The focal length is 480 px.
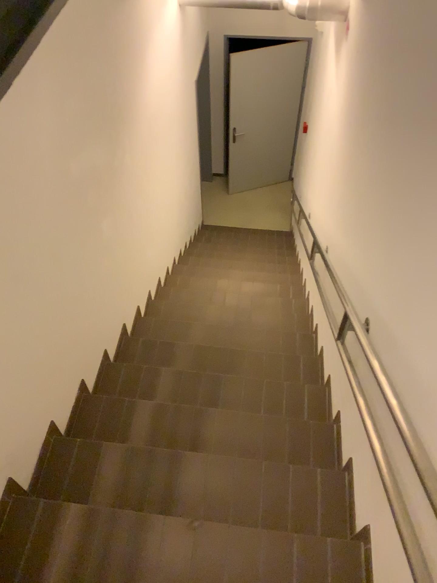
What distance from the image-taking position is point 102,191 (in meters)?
2.27

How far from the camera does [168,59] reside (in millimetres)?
3492

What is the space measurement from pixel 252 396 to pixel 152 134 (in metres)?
1.85

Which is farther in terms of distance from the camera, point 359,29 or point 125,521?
point 359,29

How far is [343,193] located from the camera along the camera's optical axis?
2557 mm

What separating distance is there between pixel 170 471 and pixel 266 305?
189 cm

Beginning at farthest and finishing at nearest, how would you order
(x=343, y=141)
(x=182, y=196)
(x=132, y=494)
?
(x=182, y=196) > (x=343, y=141) > (x=132, y=494)

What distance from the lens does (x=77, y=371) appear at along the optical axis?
85.0 inches

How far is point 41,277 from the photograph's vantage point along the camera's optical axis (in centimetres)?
170

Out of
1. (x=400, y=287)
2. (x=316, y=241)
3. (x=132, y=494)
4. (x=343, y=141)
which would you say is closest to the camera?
(x=400, y=287)

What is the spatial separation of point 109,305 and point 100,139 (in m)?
0.85

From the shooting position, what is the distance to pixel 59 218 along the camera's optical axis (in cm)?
181

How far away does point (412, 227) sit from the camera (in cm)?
139

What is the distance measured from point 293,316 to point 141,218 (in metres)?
1.25

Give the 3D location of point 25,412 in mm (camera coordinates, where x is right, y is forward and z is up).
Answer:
(-657, 1644, -432)

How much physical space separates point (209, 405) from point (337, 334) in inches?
27.3

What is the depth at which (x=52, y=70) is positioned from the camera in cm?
165

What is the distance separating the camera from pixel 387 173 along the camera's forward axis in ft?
5.56

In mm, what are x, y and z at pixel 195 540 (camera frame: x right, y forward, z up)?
(-69, 1530, -807)

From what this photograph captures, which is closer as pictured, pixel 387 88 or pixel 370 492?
pixel 370 492

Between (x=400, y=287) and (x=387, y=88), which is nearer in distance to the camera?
(x=400, y=287)

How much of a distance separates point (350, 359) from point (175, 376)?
1.04 metres

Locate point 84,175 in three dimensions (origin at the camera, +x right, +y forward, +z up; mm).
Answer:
(-561, 2027, 463)
